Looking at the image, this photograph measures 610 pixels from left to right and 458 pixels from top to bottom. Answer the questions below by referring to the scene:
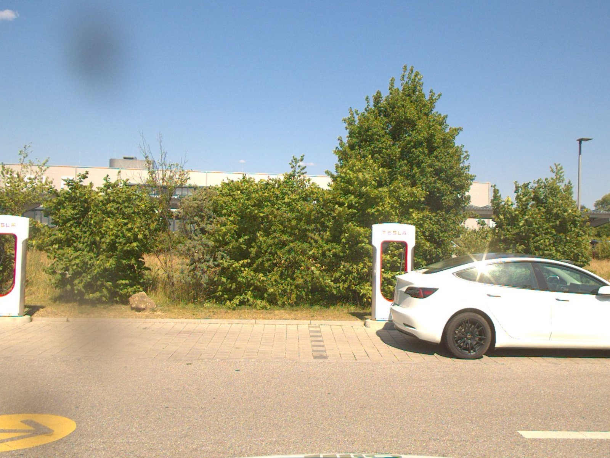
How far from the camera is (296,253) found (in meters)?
13.3

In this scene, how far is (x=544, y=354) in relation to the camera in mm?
9037

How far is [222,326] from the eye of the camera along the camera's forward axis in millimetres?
10866

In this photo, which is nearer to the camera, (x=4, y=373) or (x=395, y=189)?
(x=4, y=373)

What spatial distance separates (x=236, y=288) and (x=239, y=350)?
480 cm

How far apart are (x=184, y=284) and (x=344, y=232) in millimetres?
3750

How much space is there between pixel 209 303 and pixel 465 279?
6.49 meters

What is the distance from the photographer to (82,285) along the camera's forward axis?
13171 mm

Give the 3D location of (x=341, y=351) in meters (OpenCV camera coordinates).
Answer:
(0.54, 1.70, 9.01)

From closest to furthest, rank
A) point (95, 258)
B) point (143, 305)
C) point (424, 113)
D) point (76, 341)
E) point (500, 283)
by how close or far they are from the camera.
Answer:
1. point (500, 283)
2. point (76, 341)
3. point (143, 305)
4. point (95, 258)
5. point (424, 113)

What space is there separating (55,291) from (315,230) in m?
6.16

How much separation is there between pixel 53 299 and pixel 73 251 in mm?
1140

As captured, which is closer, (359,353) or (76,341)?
(359,353)

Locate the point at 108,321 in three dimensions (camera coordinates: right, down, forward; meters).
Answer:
(-3.55, 1.58, 11.22)

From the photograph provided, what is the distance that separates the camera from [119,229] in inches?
528

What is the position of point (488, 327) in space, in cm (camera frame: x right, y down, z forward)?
(263, 134, 874)

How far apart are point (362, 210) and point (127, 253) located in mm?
5287

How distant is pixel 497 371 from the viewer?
7.89 m

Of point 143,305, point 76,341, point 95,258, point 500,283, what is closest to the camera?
point 500,283

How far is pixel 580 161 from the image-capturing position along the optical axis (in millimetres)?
23233

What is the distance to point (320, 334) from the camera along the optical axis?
408 inches

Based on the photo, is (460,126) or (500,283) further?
(460,126)

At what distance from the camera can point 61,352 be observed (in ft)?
28.4
